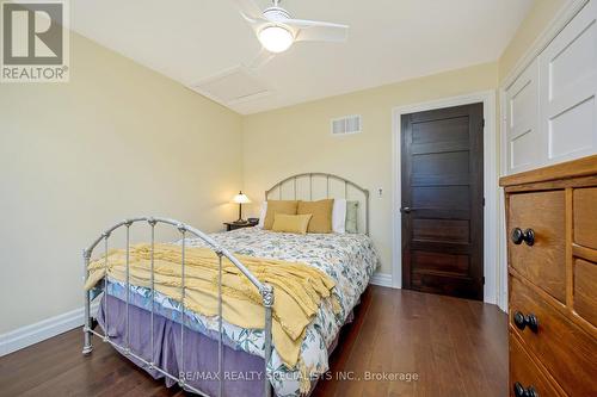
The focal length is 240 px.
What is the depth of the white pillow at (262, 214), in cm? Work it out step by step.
Edges: (265, 201), (260, 228)
True size ≈ 39.5 cm
Size in pixels = √((265 − 260)² + (228 − 201)²) = 27 px
Distance = focal length × true size ÷ size in pixels = 240 × 39.5 ÷ 27 = 351.1 cm
